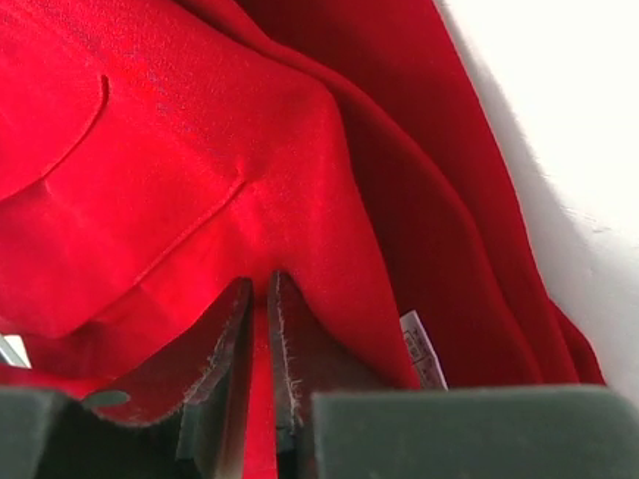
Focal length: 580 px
Q1. Quick one: how much further out is the spot at pixel (x=337, y=282) than the spot at pixel (x=338, y=403), in inches? No need to be exact. Tell me briefly.
A1. The gap is 4 inches.

Q2. distance from camera to the red cloth seen at (x=103, y=152), in inches? No need to be exact. Use a full sentence.
A2. The camera is 7 inches from the red cloth seen at (x=103, y=152).

Q3. Does the spot at pixel (x=523, y=184) appear closer to the camera than the spot at pixel (x=152, y=87) in this picture? Answer yes or no.
A3. Yes

Q4. Which is further into the scene, the spot at pixel (x=359, y=68) or the spot at pixel (x=269, y=246)? Tell me briefly.
A4. That's the spot at pixel (x=269, y=246).

Q5. Tell me the distance from the camera to the spot at pixel (x=381, y=21). Measure in inches. No need to be exact. Tell me briefly.
A5. The spot at pixel (x=381, y=21) sits about 5 inches away.

